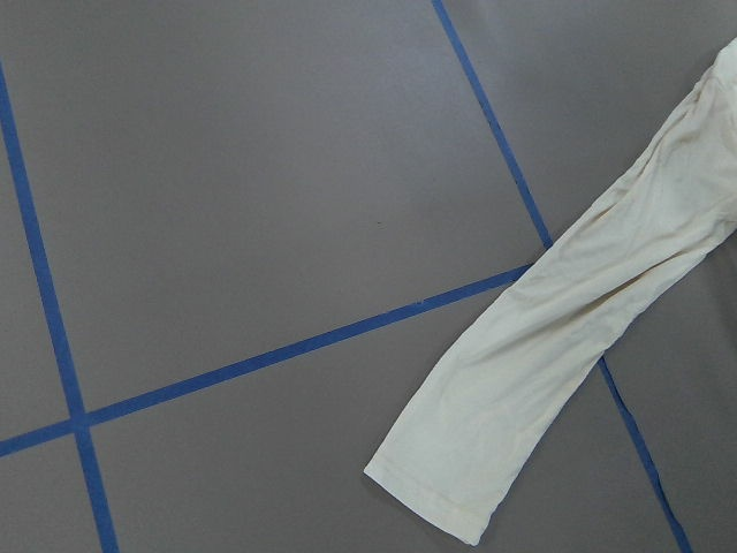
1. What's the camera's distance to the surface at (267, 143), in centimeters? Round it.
I'd say 46cm.
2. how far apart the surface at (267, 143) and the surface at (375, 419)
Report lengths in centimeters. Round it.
It comes to 25cm.
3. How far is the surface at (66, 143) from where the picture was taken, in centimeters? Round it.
That's 42cm.
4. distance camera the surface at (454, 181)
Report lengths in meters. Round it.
0.48m from the camera.
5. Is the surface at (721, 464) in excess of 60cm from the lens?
No
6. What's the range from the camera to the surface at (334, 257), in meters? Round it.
Looks like 0.44m.
